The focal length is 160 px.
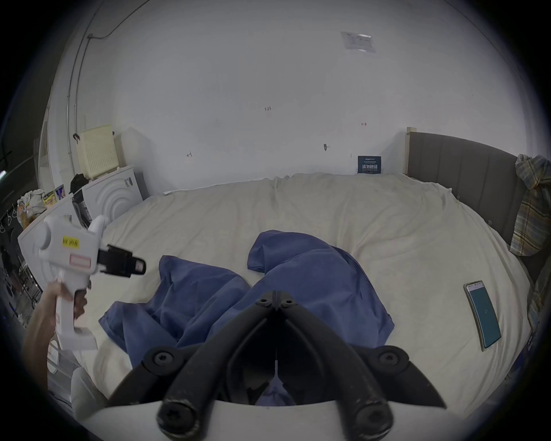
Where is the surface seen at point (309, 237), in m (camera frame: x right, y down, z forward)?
(0.070, 0.035, 0.335)

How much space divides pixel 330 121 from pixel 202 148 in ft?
2.942

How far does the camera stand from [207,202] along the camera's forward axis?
0.745 metres

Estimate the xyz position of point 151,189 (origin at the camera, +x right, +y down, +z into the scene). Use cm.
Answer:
(-119.2, -30.4, 126.4)

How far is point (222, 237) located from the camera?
0.450 meters

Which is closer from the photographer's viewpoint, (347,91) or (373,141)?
(347,91)

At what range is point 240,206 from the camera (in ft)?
2.100

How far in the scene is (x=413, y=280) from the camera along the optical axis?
231mm

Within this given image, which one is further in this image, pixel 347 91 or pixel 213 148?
pixel 213 148

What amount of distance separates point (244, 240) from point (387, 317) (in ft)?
1.193

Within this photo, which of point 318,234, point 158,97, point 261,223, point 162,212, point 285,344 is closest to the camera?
point 285,344

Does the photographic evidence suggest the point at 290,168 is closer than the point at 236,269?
No

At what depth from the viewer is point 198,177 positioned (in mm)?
1154

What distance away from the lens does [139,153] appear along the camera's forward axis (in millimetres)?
1097

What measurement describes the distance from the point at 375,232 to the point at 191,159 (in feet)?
4.127

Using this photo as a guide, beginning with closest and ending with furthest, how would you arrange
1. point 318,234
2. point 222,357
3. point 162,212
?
point 222,357, point 318,234, point 162,212

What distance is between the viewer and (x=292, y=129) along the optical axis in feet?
3.016

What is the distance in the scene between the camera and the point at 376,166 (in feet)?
3.095

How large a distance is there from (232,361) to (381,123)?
1250 mm

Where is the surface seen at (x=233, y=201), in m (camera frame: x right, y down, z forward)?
(-0.184, -0.081, 0.694)

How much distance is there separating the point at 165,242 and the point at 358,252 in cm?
56.0

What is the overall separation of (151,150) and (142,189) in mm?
418

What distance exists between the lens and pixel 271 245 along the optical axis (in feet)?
1.179
